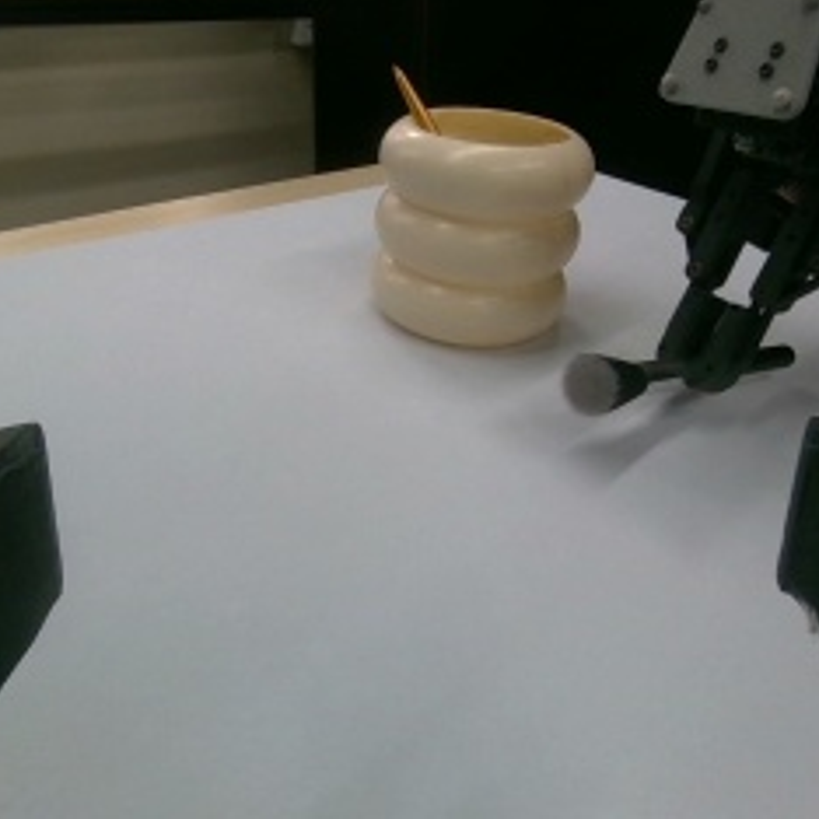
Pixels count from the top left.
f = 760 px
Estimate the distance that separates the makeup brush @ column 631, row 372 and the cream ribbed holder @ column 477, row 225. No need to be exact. 10 cm
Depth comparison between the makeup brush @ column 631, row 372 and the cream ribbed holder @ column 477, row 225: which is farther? The cream ribbed holder
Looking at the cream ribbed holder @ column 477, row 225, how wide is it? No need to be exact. 9 cm
